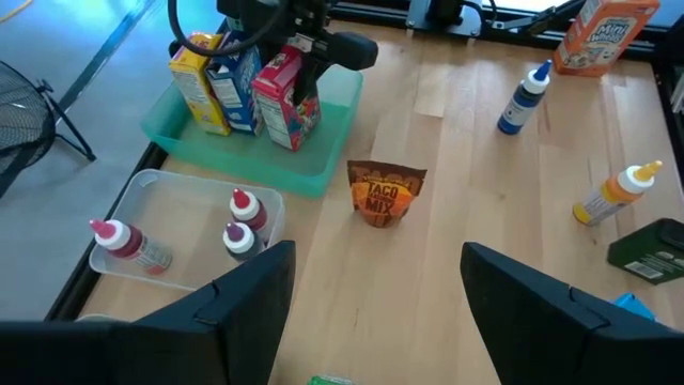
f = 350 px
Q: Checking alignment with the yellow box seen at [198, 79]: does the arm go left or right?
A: Should be left.
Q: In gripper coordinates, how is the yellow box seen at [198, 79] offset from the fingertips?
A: You'd move 7.4 inches left, 1.8 inches up and 13.4 inches forward.
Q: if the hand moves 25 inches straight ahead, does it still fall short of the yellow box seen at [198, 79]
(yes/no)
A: No
